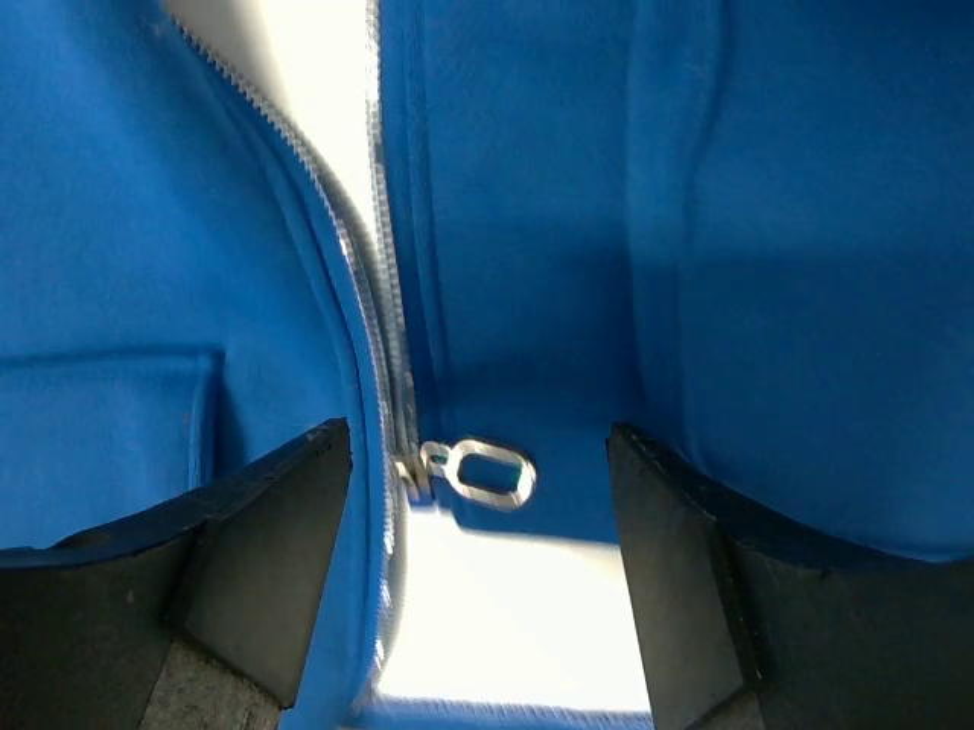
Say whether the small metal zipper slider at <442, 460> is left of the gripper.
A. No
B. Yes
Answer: B
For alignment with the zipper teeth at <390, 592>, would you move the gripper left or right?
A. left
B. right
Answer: A
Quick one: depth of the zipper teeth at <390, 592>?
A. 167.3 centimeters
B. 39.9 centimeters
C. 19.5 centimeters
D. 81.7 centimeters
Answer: C
